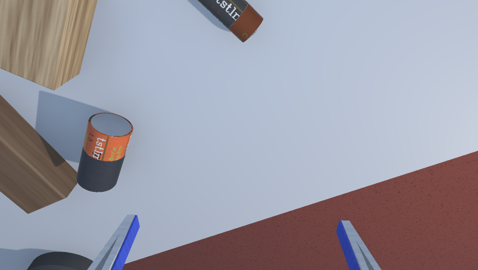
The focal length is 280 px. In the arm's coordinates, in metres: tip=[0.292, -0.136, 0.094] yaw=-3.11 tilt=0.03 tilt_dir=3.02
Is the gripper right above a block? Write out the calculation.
Block: pixel (44, 39)
Spot straight below the gripper: (235, 86)
Offset right in the picture ≈ -0.116 m
Offset up in the picture ≈ 0.043 m
Picture right, in the arm's axes = (cos(yaw), sin(yaw)) = (cos(-3.11), sin(-3.11)) = (-1.000, -0.032)
Picture up, in the arm's axes = (-sin(yaw), cos(yaw)) = (0.032, -1.000)
Move = offset right × picture right + offset up × picture up = -0.116 × (-1.000, -0.032) + 0.043 × (0.032, -1.000) = (0.117, -0.039) m
New position = tip + move = (0.292, -0.136) + (0.117, -0.039) = (0.409, -0.175) m
Length of the move = √(0.117² + (-0.039)²) = 0.123 m
Lined up (within 0.02 m)? 0.123 ≥ 0.02, so no
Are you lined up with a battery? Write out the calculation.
Battery: pixel (103, 151)
Spot straight below the gripper: (235, 86)
Offset right in the picture ≈ -0.102 m
Offset up in the picture ≈ -0.042 m
Picture right, in the arm's axes = (cos(yaw), sin(yaw)) = (cos(-3.11), sin(-3.11)) = (-1.000, -0.032)
Picture up, in the arm's axes = (-sin(yaw), cos(yaw)) = (0.032, -1.000)
Move = offset right × picture right + offset up × picture up = -0.102 × (-1.000, -0.032) + (-0.042) × (0.032, -1.000) = (0.101, 0.045) m
New position = tip + move = (0.292, -0.136) + (0.101, 0.045) = (0.393, -0.091) m
Length of the move = √(0.101² + 0.045²) = 0.111 m
Lined up (within 0.02 m)? 0.111 ≥ 0.02, so no
